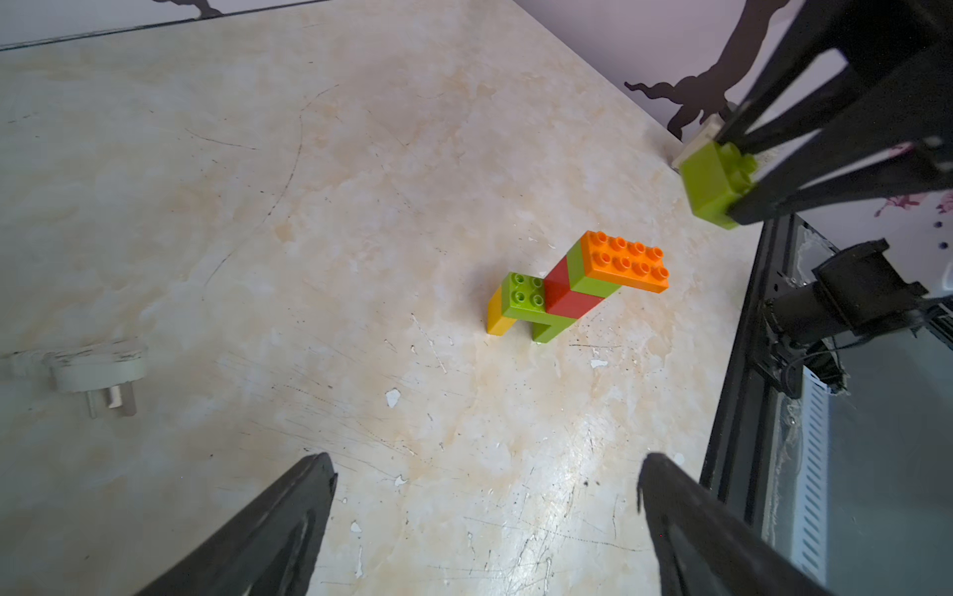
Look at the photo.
* **the giraffe at (x=562, y=294) depth along approach from the fingertips:** 16.3 cm
* **the plug at (x=98, y=370) left/right of gripper:** Left
* **side offset from the fingertips to the giraffe at (x=562, y=294):** 6.3 cm right
* **gripper approach distance the plug at (x=98, y=370):** 8.5 cm
